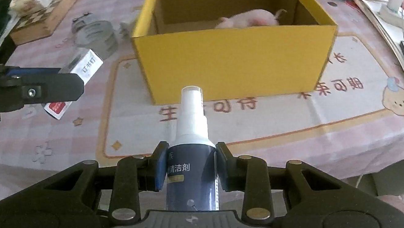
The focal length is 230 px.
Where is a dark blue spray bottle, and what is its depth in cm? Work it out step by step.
Position in the image: (191, 165)
Edge pixels: (168, 148), (215, 148)
Size in the image = 215 − 168 = 47 px
Actual size ≈ 2.6 cm
Distance = focal length × actual size ÷ size in the image = 230 × 2.6 ÷ 47 = 12.7 cm
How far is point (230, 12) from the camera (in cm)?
44.4
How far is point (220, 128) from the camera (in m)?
0.29
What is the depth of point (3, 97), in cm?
8.8
